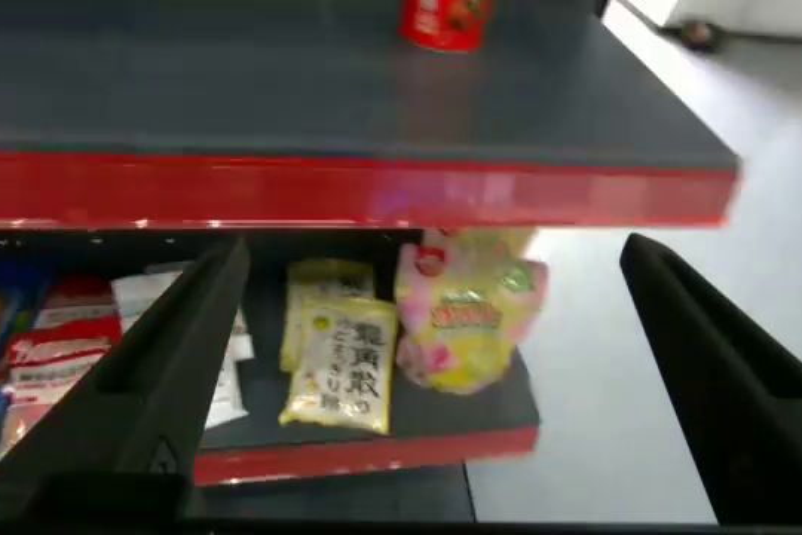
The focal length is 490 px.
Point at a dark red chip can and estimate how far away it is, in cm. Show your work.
Pixel: (431, 28)
Edge pixels: (403, 26), (483, 26)
Apparent size = 483 − 403 = 80 px
True size ≈ 6.4 cm
Depth = focal length × true size / apparent size = 490 × 6.4 / 80 = 39.2 cm
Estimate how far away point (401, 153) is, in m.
0.291
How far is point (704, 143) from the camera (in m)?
0.346
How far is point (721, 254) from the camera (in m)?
1.780
